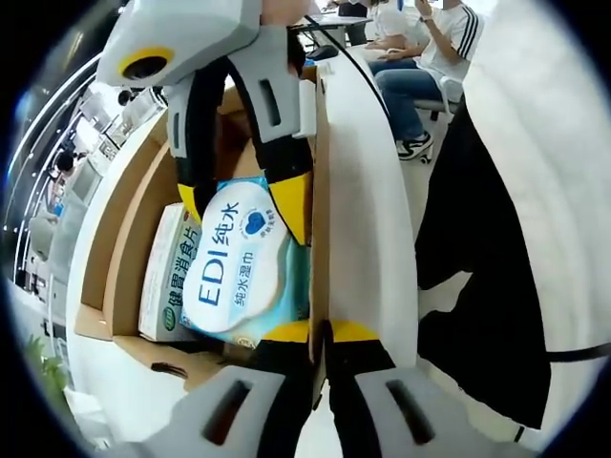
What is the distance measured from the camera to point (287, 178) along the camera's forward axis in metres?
0.102

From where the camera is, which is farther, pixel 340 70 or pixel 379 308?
pixel 340 70

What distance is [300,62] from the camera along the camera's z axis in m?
0.081

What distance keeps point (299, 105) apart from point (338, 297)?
14.2 centimetres

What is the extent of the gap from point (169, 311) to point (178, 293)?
1.8cm

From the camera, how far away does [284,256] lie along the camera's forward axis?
0.120 meters

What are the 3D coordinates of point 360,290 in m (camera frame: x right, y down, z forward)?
(0.037, 0.047, 0.162)

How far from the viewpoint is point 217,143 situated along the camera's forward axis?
0.138m

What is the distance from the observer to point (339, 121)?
0.255m

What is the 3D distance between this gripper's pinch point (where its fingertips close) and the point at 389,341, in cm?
7.4

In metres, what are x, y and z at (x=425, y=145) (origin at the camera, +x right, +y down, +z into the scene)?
(0.670, -0.549, 1.027)

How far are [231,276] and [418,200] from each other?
3.573ft

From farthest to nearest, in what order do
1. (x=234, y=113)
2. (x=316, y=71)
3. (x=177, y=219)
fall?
(x=234, y=113) > (x=316, y=71) > (x=177, y=219)

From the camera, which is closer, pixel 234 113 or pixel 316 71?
pixel 316 71

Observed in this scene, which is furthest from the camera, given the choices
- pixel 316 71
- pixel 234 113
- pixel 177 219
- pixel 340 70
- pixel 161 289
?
pixel 340 70

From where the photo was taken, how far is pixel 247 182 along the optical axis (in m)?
0.148

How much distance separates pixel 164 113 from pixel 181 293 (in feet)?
0.918

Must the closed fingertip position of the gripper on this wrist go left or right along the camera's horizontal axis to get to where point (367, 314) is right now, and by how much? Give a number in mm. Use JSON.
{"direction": "right", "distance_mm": 44}

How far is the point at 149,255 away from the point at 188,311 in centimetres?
7.5

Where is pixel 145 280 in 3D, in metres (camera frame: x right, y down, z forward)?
(-0.141, 0.037, 0.120)

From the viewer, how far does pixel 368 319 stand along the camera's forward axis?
0.496 feet

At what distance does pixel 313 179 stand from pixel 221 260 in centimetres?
7.6

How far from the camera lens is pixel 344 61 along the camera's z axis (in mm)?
375

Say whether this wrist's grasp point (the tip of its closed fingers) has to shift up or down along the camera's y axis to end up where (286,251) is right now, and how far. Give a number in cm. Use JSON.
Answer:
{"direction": "up", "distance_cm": 4.0}

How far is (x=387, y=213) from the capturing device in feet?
0.611

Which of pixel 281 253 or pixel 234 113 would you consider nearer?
pixel 281 253

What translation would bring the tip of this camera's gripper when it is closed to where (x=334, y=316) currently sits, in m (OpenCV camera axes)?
(0.018, 0.017, 0.032)
